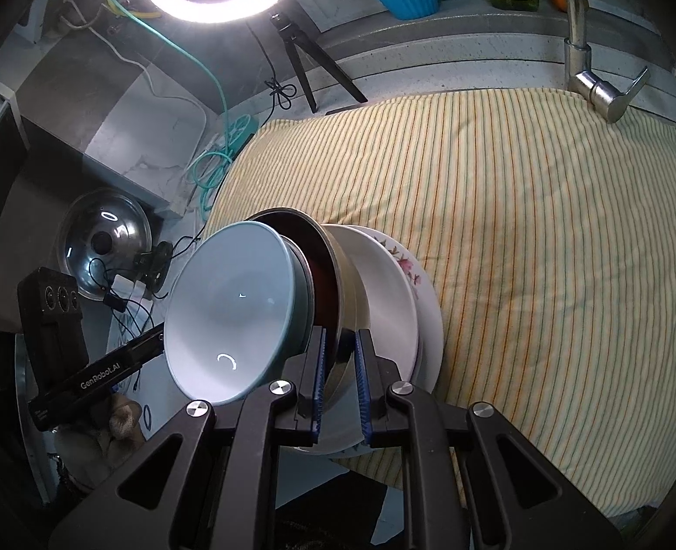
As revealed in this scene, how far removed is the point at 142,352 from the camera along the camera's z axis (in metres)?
0.141

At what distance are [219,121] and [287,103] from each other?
252mm

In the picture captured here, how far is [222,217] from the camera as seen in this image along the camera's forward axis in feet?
1.336

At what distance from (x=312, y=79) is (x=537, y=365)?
0.582 metres

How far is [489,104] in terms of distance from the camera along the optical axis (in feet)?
0.739

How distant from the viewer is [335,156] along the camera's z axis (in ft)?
1.025

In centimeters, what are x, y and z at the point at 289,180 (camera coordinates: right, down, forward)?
(-6.5, -12.6, 34.2)

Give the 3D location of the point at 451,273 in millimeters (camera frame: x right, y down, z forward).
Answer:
(92, -1, 203)

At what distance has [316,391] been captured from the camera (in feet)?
0.259

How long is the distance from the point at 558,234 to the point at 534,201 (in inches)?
1.41

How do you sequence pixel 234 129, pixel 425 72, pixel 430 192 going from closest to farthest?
1. pixel 430 192
2. pixel 425 72
3. pixel 234 129

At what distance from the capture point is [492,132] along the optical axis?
8.41 inches

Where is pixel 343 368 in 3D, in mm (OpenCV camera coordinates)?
(2, 44, 122)

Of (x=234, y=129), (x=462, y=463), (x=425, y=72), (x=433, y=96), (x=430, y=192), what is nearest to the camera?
(x=462, y=463)

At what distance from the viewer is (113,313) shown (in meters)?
0.508

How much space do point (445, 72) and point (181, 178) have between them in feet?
2.073

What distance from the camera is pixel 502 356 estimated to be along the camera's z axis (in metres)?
0.165

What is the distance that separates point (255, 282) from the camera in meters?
0.151

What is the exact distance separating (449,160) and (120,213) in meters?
0.799

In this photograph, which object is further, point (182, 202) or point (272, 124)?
point (182, 202)

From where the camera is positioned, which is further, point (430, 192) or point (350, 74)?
point (350, 74)

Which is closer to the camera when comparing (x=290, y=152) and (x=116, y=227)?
(x=290, y=152)

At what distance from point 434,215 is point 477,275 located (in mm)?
67
